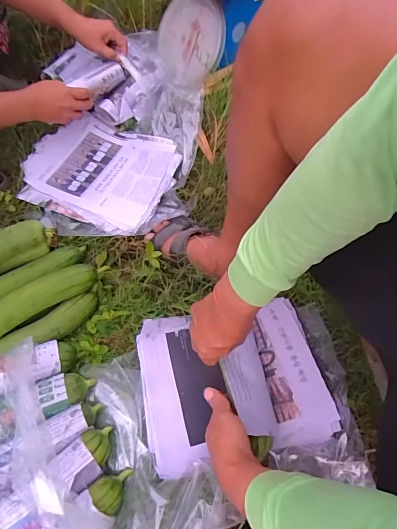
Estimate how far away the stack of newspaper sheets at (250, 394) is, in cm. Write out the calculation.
Edges: (147, 438), (330, 392)
Physical size: about 29.5 cm
Apparent size = sqrt((330 - 147)^2 + (438 - 392)^2) = 189 px
Focal length: about 350 px
Distance = focal length * physical size / apparent size = 350 * 29.5 / 189 = 54.6 cm
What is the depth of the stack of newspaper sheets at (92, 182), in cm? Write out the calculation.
Edges: (37, 142), (159, 201)
Physical size: about 29.0 cm
Apparent size = sqrt((159 - 37)^2 + (201 - 142)^2) = 136 px
Distance = focal length * physical size / apparent size = 350 * 29.0 / 136 = 74.6 cm
